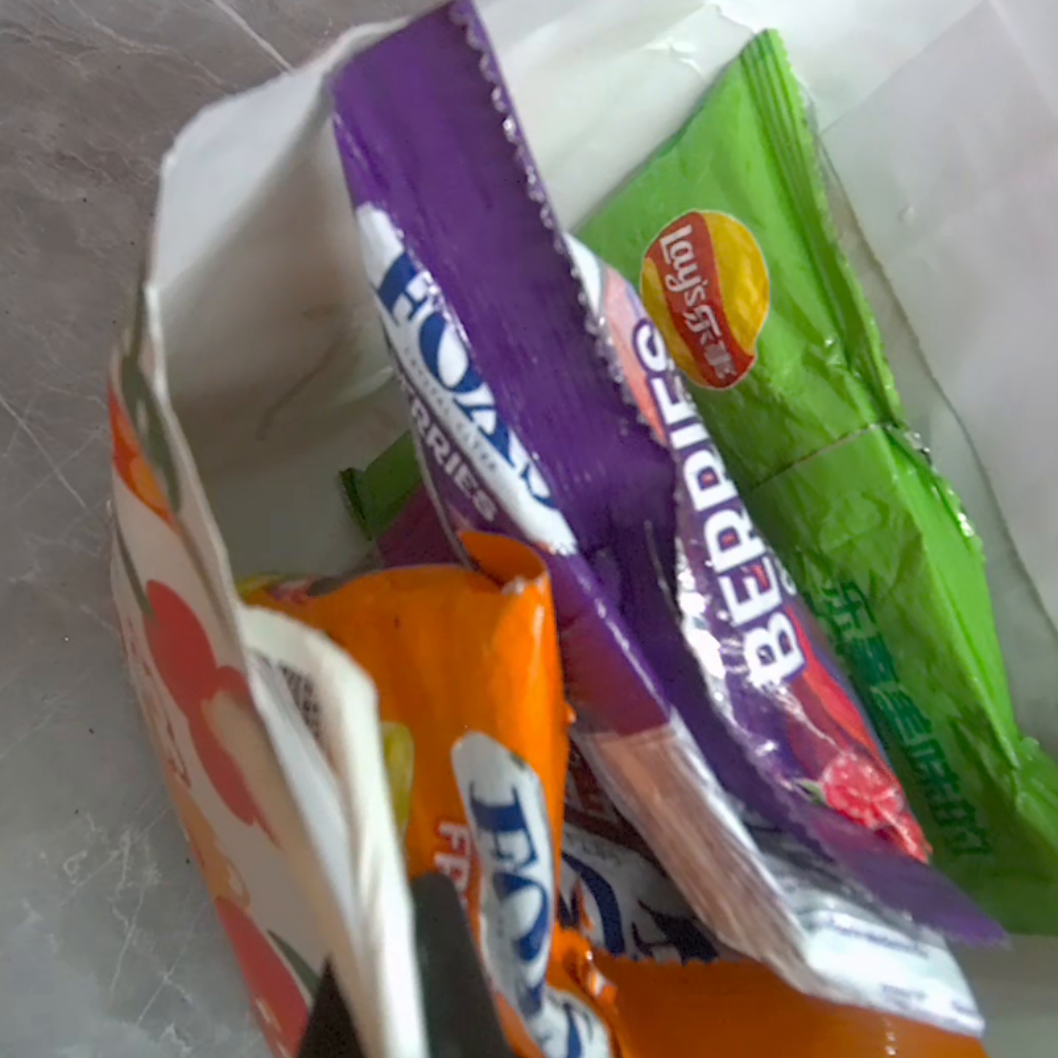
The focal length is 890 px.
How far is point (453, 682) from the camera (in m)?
0.105
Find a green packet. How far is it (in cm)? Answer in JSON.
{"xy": [719, 240], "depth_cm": 19.4}
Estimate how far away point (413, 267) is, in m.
0.108
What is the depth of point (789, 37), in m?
0.190
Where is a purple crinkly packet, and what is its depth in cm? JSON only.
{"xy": [728, 740], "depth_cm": 11.3}
